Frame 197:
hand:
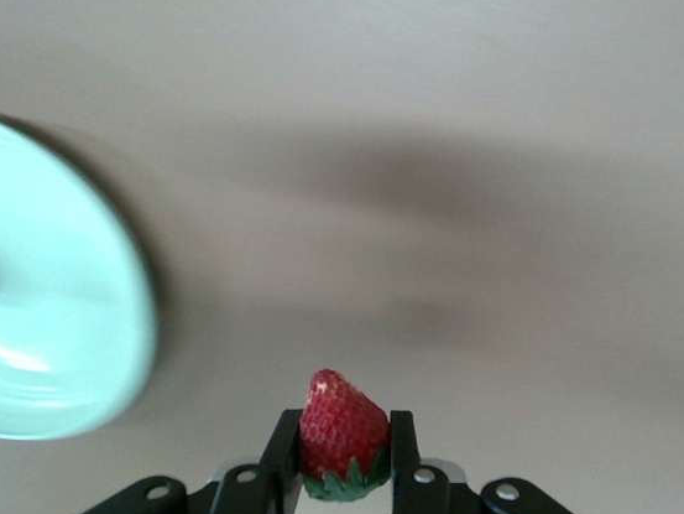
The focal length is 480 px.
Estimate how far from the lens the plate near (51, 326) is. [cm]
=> The plate near (51, 326) is at a depth of 28.4 centimeters.
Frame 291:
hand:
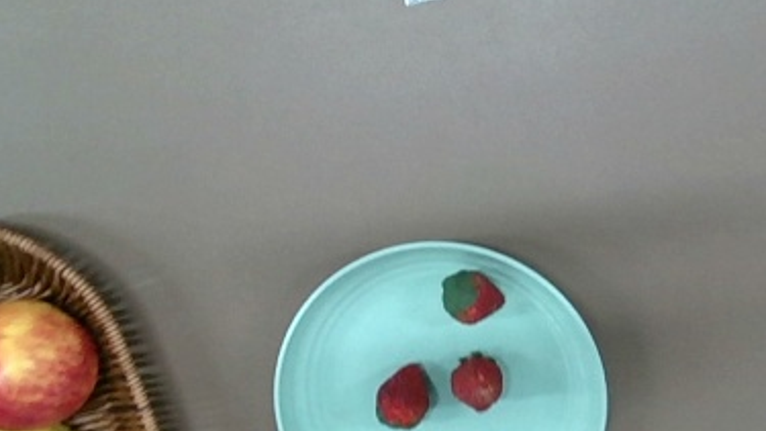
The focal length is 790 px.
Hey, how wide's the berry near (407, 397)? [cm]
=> Width-wise, the berry near (407, 397) comes in at 3.7 centimeters.
